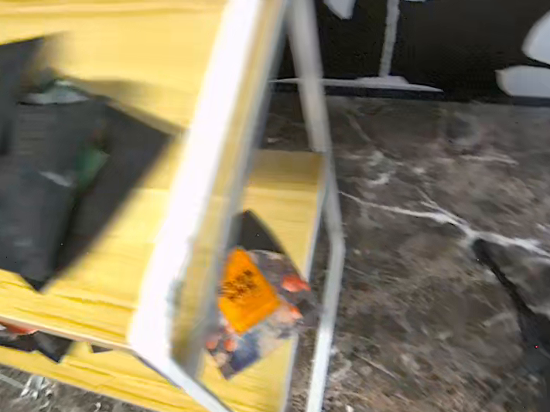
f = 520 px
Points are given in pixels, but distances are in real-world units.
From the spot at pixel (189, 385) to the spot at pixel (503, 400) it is 366 millimetres.
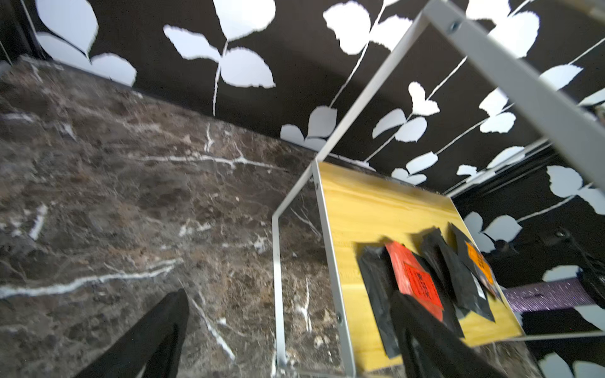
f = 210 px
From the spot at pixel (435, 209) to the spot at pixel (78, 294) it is 478 millimetres.
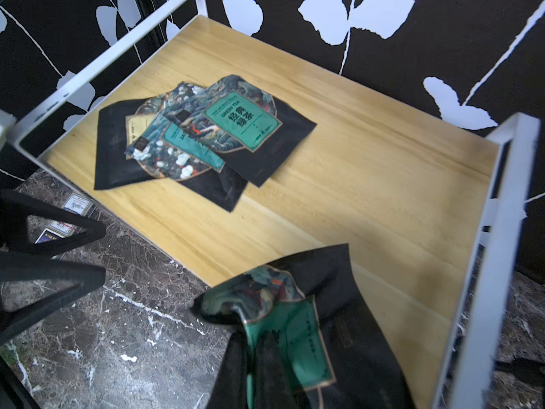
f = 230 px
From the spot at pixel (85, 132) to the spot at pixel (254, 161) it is 138 millimetres.
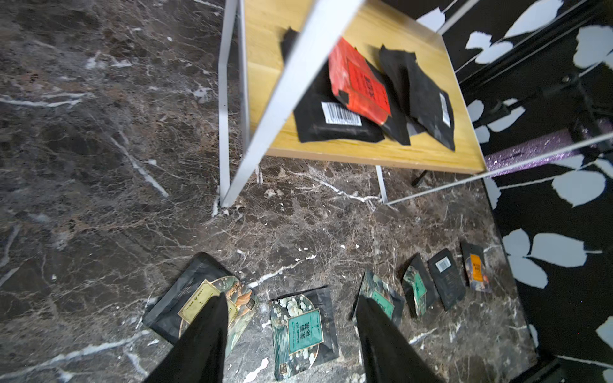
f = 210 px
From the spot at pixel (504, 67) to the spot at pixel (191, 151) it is 879 millimetres.
